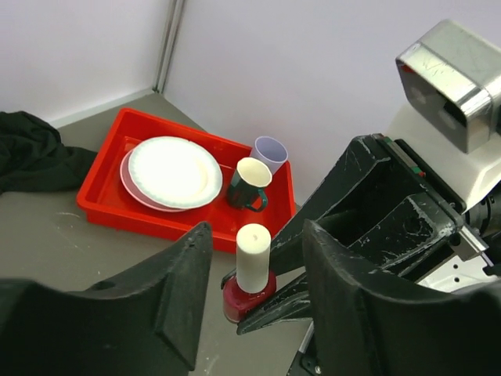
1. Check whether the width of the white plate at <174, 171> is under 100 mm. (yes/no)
no
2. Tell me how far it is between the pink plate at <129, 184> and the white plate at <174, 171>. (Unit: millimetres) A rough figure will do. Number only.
108
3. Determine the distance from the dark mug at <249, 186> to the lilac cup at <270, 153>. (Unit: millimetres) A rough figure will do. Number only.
142
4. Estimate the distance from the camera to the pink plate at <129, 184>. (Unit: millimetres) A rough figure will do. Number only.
627
